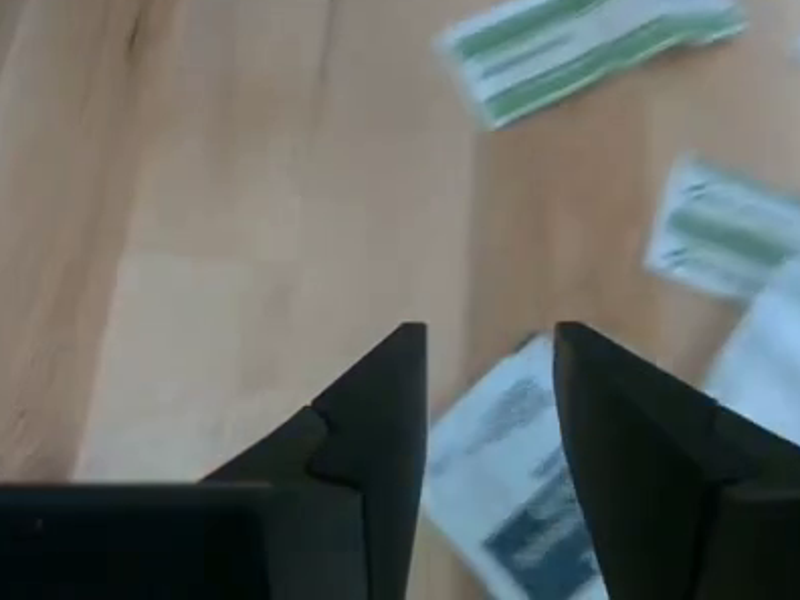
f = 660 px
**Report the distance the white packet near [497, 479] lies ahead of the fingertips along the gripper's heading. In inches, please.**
0.9

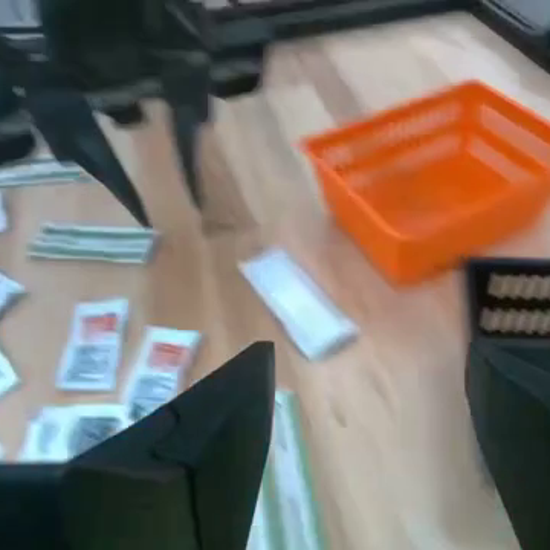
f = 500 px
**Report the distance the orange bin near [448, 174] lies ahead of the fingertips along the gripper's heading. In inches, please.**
11.5

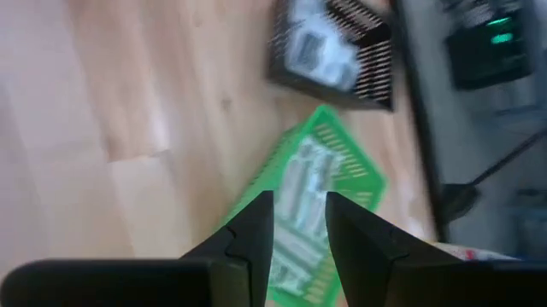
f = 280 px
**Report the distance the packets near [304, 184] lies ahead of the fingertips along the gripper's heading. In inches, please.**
5.2

